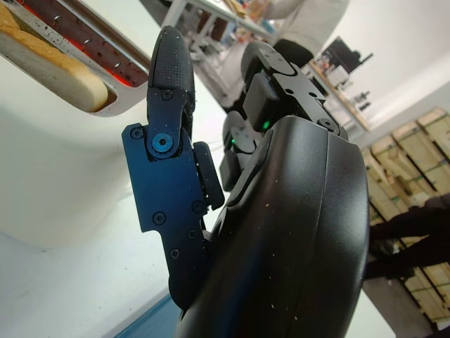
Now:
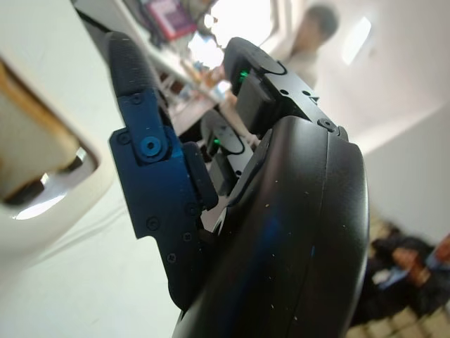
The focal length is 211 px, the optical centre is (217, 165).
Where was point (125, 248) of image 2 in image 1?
hidden
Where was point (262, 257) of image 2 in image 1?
on the gripper
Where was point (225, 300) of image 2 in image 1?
on the gripper
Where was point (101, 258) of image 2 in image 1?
hidden
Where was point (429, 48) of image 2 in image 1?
out of view
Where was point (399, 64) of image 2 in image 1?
out of view
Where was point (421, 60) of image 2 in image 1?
out of view
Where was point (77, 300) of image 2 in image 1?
hidden
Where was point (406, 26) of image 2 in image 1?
out of view
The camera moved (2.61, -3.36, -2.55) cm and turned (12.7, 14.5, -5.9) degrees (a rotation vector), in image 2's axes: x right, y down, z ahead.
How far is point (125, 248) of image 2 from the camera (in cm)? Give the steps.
Same point in image 1: hidden, so can't triangulate
Depth by eye ≈ 33.5 cm
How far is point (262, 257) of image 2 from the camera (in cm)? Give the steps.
Same point in image 1: it moves with the camera, so can't triangulate
Depth by eye ≈ 5.2 cm
